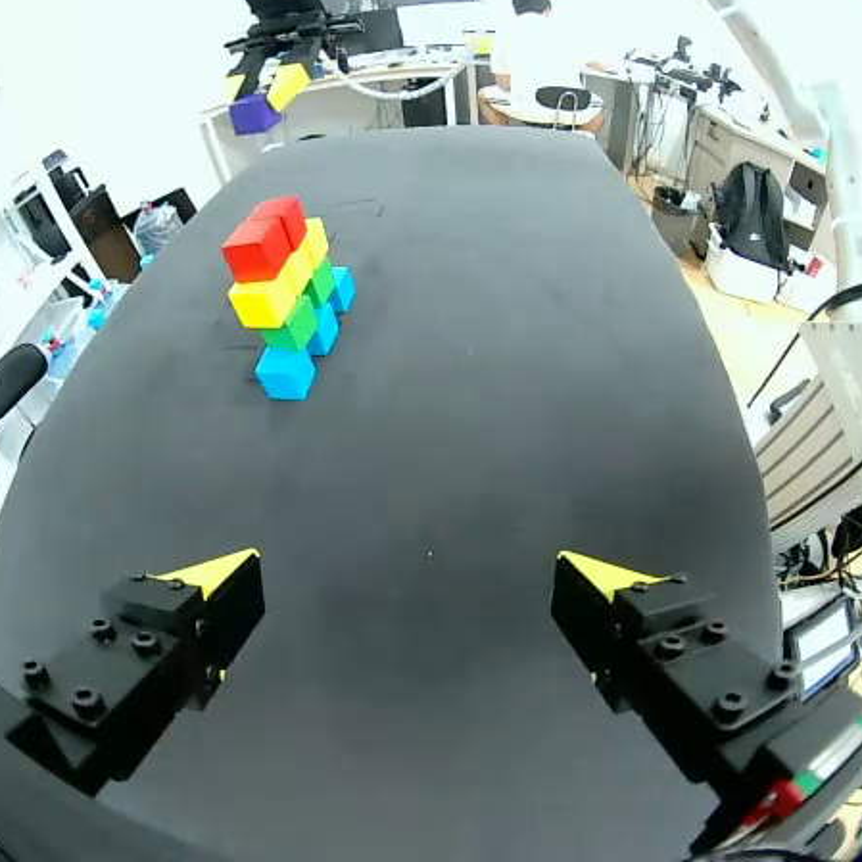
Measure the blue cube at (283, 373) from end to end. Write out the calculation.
Physical span ≈ 4.3 cm
Endpoints: (255, 372), (313, 376)
Span in pixels = √((313 - 255)² + (376 - 372)²) = 58 px
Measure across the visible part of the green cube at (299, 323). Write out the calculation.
Physical span ≈ 3.9 cm
Endpoints: (275, 346), (315, 310)
Span in pixels = √((315 - 275)² + (346 - 310)²) = 54 px
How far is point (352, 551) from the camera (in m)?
0.223
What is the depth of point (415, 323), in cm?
32.6
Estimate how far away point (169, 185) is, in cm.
210.2
